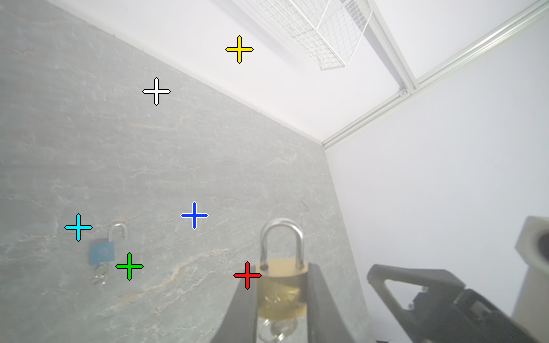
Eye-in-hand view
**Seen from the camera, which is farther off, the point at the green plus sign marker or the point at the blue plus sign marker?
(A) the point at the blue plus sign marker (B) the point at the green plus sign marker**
(A)

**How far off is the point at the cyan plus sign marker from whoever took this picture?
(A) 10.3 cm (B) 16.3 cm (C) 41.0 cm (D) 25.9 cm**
(D)

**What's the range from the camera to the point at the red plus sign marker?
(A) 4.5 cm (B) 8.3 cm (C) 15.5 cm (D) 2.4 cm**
(B)

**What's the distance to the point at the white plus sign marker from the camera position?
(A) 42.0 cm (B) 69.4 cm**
(A)

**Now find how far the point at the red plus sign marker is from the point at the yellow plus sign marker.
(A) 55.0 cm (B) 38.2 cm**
(A)

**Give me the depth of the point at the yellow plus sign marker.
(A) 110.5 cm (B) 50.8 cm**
(B)

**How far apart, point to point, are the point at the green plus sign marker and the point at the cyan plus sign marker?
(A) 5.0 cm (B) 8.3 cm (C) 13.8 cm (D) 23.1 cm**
(B)

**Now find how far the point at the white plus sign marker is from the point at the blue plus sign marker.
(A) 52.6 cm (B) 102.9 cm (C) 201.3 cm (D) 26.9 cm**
(D)

